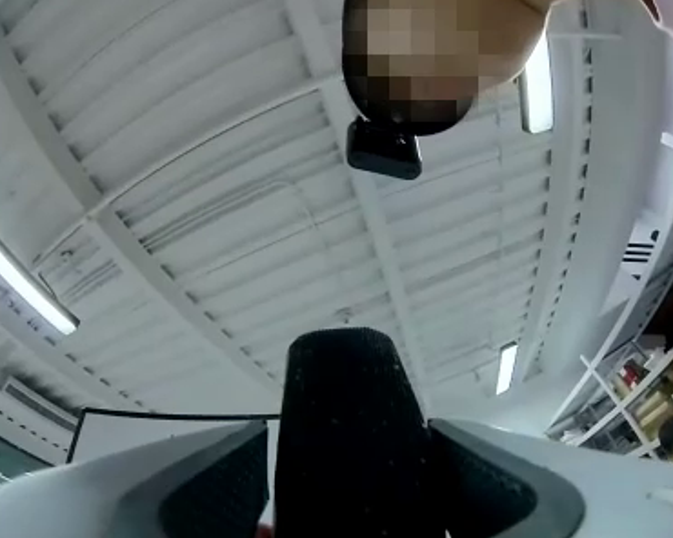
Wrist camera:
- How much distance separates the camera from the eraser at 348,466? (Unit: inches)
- 3.2 in.
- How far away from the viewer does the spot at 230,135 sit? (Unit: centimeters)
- 143.2 cm.
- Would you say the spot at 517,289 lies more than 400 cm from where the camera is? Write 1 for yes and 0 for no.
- 0
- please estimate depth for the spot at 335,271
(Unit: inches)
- 83.4 in.
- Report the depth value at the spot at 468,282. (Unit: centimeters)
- 246.8 cm.
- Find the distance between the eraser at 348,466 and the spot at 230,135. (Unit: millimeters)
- 1693 mm.
